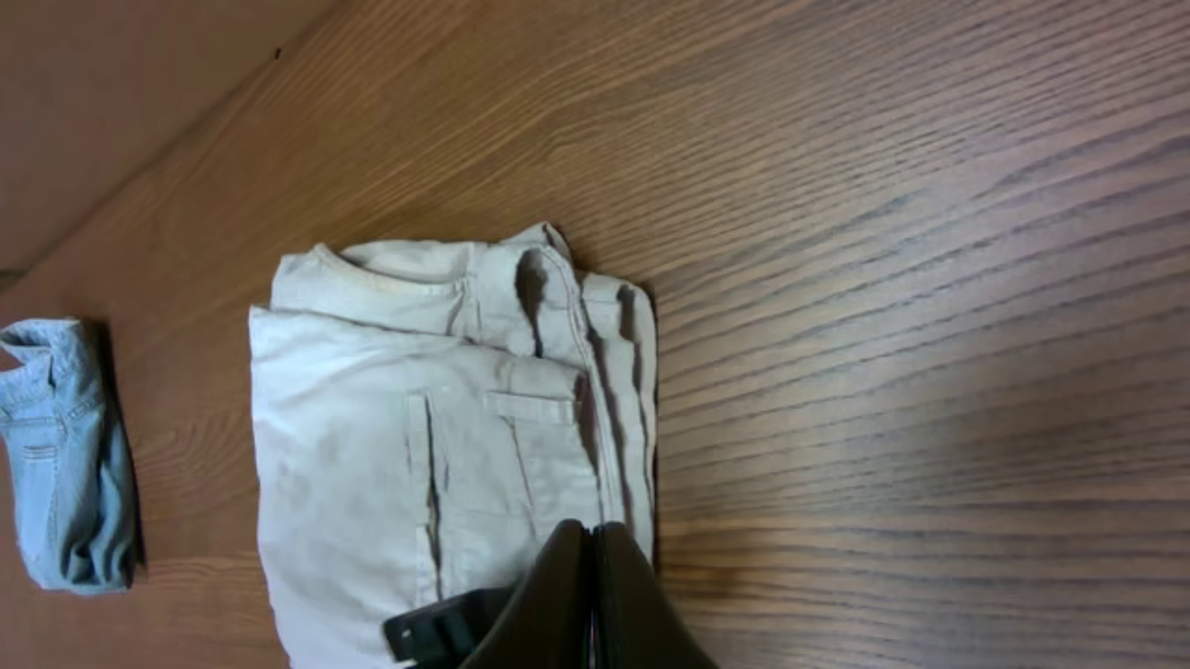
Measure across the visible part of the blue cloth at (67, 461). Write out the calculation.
Real size ≈ 28.7 cm
Opposite edges: (45, 321), (88, 593)
Size in pixels = √((88 - 45)² + (593 - 321)²) = 275 px
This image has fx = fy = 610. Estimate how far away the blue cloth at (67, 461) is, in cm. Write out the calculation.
Depth = focal length · real size / size in pixels = 610 · 28.7 / 275 = 63.7 cm
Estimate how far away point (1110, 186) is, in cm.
20.5
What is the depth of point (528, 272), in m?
0.31
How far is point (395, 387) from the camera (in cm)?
35.6
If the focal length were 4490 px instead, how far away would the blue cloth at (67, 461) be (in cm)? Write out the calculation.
Depth = focal length · real size / size in pixels = 4490 · 28.7 / 275 = 468.6 cm
